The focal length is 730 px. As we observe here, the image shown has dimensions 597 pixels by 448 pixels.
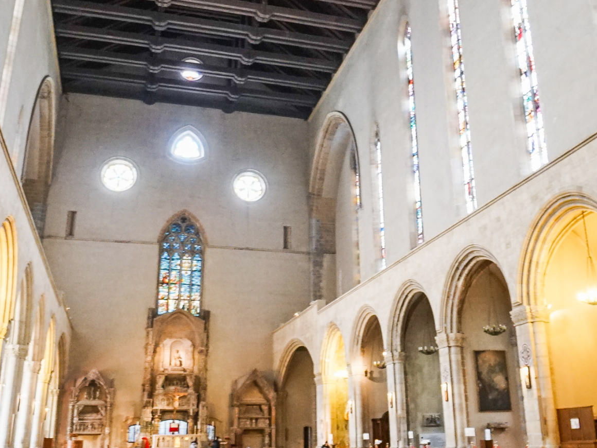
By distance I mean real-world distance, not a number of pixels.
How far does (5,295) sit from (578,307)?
1052 cm

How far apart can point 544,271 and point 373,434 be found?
8.85m

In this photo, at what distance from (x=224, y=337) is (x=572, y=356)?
13838 mm

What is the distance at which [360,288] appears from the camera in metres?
19.1

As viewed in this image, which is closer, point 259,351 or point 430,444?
point 430,444

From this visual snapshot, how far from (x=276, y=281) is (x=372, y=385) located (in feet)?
22.6

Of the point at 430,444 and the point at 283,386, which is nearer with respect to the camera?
the point at 430,444

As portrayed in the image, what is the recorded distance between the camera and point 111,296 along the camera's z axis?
24156mm

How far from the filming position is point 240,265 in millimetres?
25437

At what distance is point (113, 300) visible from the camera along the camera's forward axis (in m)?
24.1

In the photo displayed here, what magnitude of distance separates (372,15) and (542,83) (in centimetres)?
896

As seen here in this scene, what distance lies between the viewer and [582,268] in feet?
43.9

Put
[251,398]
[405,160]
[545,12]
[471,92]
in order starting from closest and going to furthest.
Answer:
1. [545,12]
2. [471,92]
3. [405,160]
4. [251,398]

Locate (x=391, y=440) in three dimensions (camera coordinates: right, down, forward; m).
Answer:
(2.18, 4.94, 16.99)

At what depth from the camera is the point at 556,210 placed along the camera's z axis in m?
11.2

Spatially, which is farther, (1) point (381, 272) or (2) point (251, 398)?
(2) point (251, 398)

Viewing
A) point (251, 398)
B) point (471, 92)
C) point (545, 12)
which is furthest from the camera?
point (251, 398)

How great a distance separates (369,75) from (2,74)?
10296 mm

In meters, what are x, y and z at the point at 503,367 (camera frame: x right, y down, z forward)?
(4.37, 3.03, 15.43)

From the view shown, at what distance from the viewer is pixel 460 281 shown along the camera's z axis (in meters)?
14.2

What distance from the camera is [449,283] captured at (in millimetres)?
14398

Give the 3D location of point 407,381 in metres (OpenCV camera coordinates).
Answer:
(2.56, 3.60, 16.90)

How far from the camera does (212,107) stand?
26.4m
